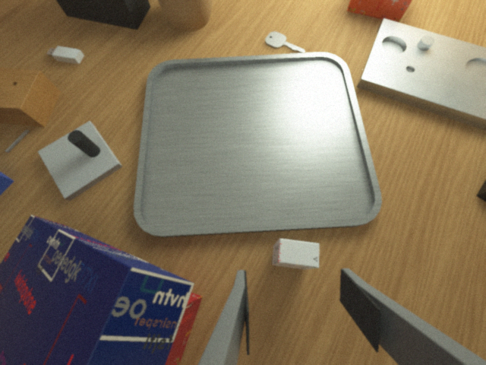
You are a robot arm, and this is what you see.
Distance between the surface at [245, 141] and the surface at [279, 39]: 18 cm
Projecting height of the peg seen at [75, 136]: 3 cm
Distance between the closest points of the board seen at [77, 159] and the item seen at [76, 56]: 11 cm
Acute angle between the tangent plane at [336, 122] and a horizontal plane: 0 degrees
